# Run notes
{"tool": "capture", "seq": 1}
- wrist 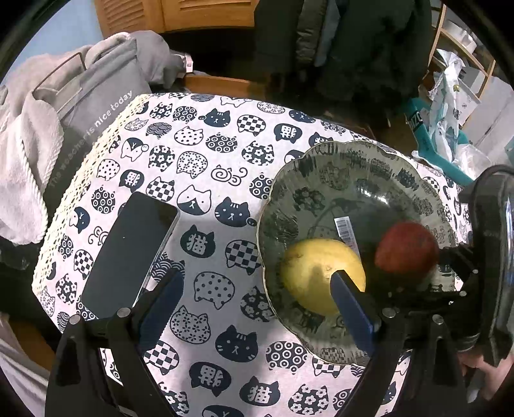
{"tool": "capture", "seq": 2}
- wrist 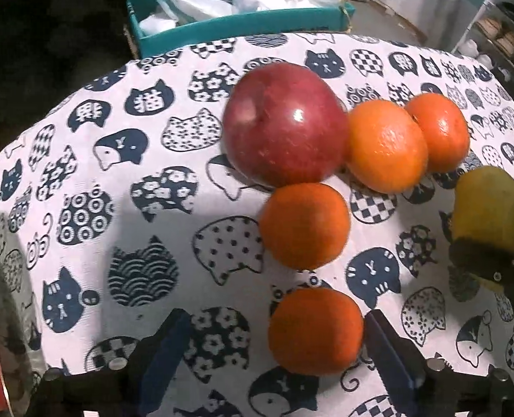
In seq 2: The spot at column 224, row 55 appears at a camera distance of 18.8 cm.
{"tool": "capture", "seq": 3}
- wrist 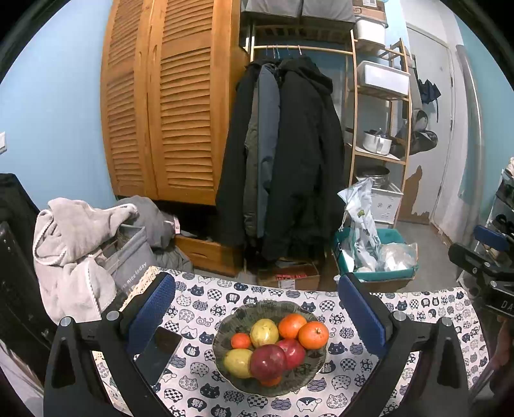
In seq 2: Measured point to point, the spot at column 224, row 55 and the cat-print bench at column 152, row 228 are 15.3 cm apart.
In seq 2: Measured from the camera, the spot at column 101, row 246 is 12.2 cm away.
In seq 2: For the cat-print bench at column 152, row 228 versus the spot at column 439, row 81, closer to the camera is the cat-print bench at column 152, row 228.
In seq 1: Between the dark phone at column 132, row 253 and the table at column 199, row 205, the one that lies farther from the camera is the table.
